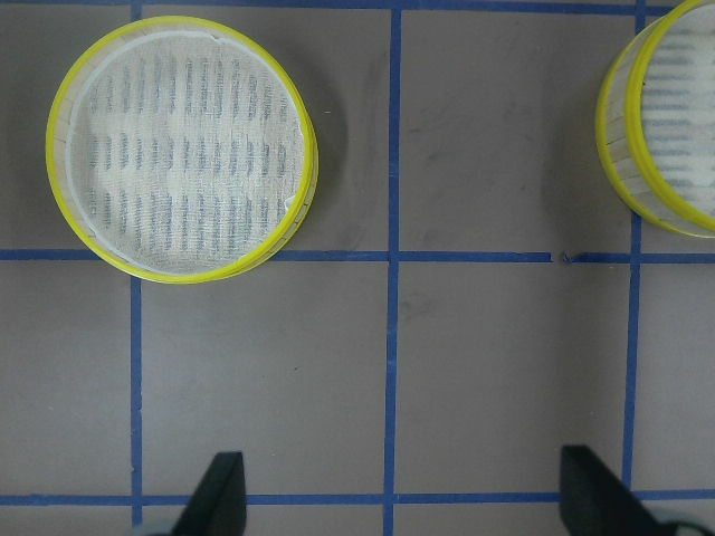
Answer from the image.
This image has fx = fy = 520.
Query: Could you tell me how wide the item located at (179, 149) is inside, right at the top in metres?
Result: 0.202 meters
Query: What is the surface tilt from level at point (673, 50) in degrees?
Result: 2°
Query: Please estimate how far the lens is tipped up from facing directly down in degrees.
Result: 4°
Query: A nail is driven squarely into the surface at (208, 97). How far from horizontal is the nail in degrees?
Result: 85°
